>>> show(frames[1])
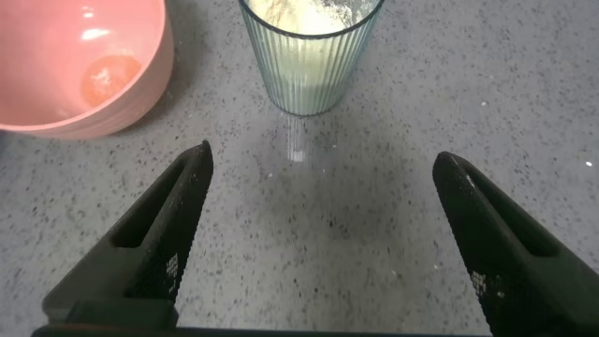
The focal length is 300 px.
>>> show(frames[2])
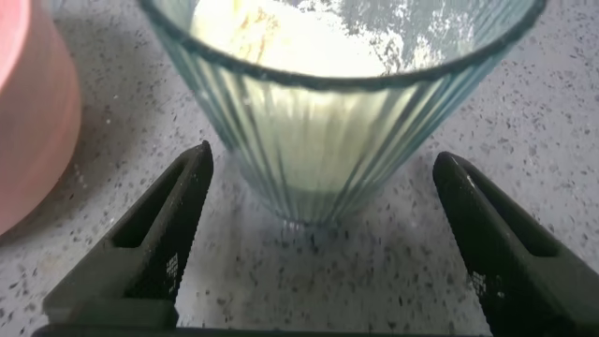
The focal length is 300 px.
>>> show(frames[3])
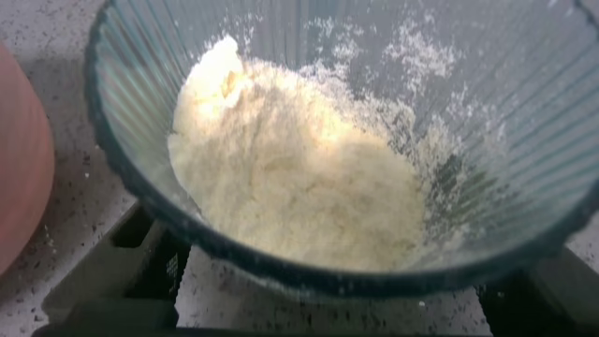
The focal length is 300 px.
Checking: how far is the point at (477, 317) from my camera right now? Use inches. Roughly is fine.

5

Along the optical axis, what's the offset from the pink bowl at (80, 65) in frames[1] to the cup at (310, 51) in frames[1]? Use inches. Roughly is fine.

-4

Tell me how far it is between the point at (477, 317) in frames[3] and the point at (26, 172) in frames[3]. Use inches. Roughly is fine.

7

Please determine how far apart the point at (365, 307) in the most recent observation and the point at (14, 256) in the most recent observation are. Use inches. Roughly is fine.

5

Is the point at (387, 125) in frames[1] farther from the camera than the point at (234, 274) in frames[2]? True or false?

True.

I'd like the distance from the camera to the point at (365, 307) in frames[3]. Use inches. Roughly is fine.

5

